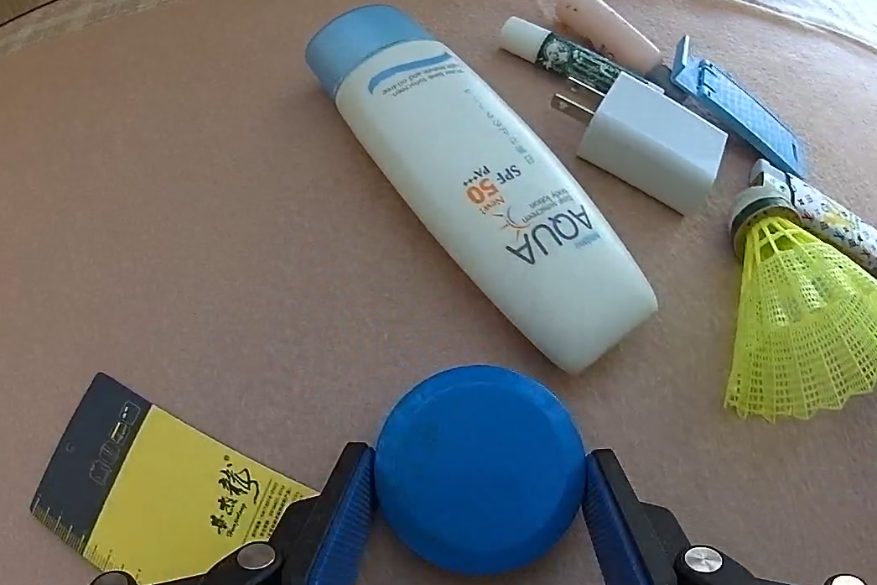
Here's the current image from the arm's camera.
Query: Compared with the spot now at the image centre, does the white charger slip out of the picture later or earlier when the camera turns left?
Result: earlier
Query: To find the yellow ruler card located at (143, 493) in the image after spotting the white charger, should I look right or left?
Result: left
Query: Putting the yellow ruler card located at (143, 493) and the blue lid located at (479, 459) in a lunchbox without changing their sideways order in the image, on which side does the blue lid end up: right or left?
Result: right
